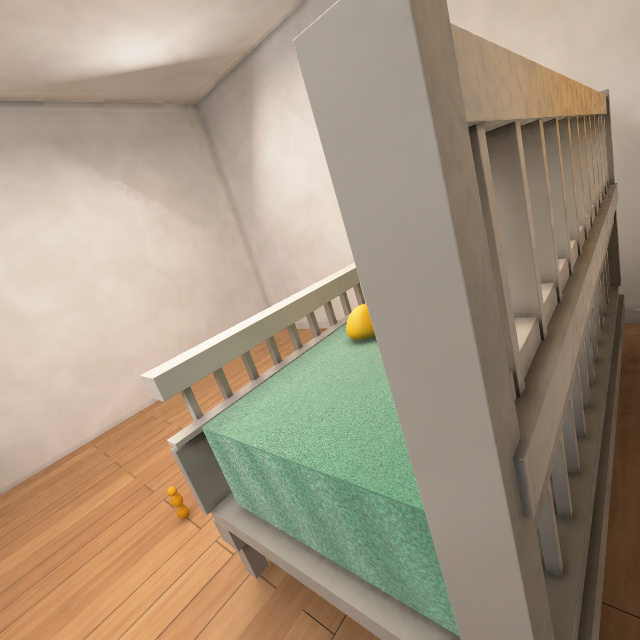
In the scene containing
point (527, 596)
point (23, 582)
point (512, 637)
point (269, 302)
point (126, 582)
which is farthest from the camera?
point (269, 302)

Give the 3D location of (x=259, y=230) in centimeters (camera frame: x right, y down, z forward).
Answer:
(-69.2, -102.4, 397.4)

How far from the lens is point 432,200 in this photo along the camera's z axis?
0.866 ft

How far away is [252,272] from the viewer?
13.974 ft

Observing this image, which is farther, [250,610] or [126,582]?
[126,582]

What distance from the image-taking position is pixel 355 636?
3.408 feet

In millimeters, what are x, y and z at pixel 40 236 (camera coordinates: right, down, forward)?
(-2237, -668, 2779)

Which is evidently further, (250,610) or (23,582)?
(23,582)

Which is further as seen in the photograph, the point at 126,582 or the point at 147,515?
the point at 147,515

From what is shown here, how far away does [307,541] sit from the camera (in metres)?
0.898

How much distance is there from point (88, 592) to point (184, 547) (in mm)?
417

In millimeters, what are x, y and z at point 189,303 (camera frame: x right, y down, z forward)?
(-1377, -174, 3664)

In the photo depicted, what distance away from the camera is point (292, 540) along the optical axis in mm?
965

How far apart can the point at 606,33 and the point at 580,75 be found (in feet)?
0.589

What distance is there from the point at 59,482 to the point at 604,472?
312.5cm

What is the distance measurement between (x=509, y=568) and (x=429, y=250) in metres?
0.351

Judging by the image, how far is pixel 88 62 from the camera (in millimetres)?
2519

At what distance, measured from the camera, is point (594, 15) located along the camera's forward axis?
174.9 centimetres

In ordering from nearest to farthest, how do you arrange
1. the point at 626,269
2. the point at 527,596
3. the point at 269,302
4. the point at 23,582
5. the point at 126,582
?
the point at 527,596 → the point at 126,582 → the point at 23,582 → the point at 626,269 → the point at 269,302

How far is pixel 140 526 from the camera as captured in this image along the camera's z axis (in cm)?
178.0

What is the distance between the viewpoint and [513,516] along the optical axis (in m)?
0.348

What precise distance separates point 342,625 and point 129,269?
3.189 metres

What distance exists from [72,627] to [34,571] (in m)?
0.564
